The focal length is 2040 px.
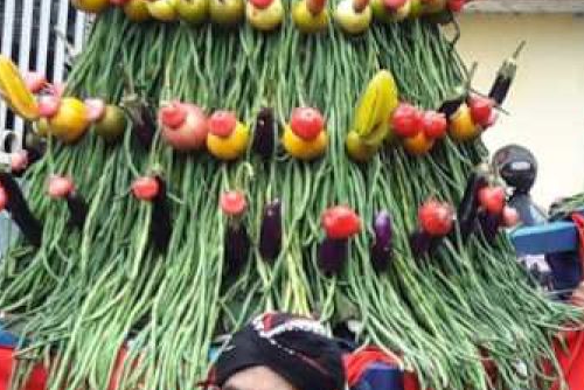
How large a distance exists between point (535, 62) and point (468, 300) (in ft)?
33.8

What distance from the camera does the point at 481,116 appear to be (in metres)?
4.60

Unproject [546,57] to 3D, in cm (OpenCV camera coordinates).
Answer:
(182, -98, 1464)

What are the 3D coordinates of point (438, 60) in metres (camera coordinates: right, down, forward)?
(0.34, -0.31, 4.70)

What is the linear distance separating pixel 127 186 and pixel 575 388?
1.20m

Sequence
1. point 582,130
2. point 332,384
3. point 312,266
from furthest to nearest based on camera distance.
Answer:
point 582,130 > point 312,266 > point 332,384

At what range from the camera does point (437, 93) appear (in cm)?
464

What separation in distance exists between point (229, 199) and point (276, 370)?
2.93ft

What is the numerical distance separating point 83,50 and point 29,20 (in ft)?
12.3

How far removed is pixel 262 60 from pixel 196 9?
18cm

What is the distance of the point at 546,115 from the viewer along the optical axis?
14608 mm

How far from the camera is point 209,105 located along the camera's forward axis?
4.48 metres

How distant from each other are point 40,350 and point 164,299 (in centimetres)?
28

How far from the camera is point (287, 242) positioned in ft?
14.1

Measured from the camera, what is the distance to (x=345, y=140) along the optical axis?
4397 mm

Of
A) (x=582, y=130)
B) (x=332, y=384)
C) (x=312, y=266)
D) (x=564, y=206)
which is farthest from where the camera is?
(x=582, y=130)

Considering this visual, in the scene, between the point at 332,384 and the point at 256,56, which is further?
the point at 256,56

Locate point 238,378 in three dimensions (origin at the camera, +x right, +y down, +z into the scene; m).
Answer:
(-0.09, 0.31, 3.46)

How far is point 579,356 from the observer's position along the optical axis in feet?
15.9

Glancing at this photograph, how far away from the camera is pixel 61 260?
4550mm

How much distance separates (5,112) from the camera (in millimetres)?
8449

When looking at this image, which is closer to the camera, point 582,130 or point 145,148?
point 145,148

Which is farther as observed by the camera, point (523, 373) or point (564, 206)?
point (564, 206)
